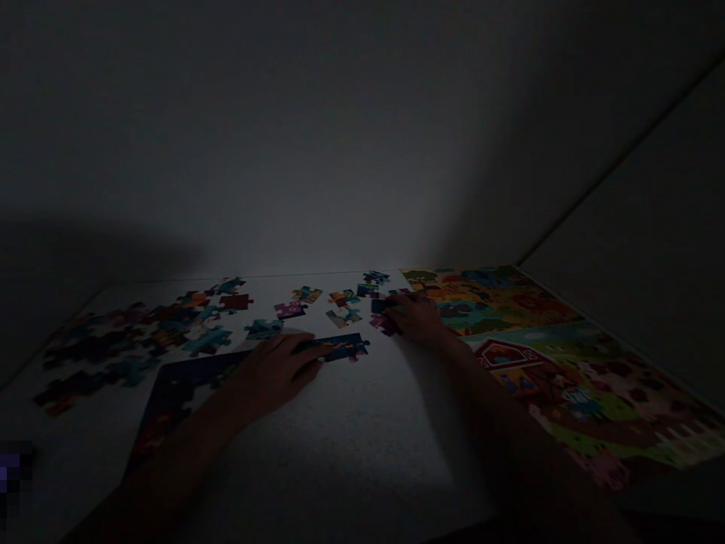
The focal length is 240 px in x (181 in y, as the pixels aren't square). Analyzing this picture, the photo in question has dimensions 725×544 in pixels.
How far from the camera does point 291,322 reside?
1.275ft

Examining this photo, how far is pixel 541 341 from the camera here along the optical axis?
0.415 m

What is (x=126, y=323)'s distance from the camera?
35.8 cm

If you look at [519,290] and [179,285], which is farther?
[519,290]

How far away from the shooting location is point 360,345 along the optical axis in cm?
36.2

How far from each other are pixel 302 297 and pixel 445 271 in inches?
13.54

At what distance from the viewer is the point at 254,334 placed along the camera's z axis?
1.184ft

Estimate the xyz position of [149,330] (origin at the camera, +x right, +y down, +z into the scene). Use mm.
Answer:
(-321, 118, 348)

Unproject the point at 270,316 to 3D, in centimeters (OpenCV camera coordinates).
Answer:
(-15.5, 10.0, 39.4)

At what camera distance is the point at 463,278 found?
0.559 m

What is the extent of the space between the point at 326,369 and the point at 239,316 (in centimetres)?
18.7

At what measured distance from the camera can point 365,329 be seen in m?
0.391

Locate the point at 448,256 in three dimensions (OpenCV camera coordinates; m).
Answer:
(0.211, -0.051, 0.582)

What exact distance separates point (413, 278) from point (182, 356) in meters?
0.445

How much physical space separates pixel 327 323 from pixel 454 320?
0.228 meters

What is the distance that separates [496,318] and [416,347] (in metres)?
0.206

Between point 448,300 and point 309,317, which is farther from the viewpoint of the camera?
point 448,300

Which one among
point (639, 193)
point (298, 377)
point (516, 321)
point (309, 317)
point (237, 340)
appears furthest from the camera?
point (639, 193)

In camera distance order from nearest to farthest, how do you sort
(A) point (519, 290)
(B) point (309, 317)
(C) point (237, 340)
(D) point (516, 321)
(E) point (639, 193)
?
(C) point (237, 340)
(B) point (309, 317)
(D) point (516, 321)
(A) point (519, 290)
(E) point (639, 193)

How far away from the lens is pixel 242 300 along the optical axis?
1.374 ft

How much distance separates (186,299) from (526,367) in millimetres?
578

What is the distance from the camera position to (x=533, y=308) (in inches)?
19.35

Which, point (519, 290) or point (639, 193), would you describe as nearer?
point (519, 290)
